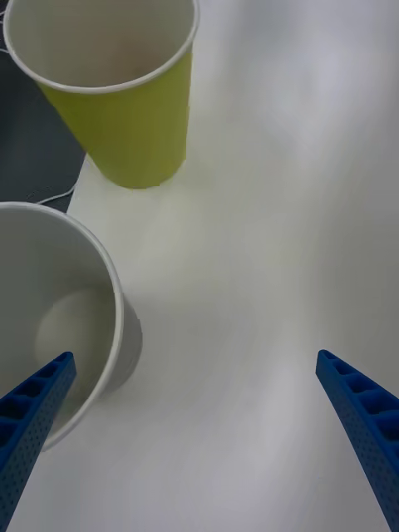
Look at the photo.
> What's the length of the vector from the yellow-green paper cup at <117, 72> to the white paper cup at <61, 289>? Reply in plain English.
My estimate is 0.342m.
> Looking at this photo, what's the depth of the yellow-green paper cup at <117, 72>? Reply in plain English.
It's roughly 0.499m from the lens.
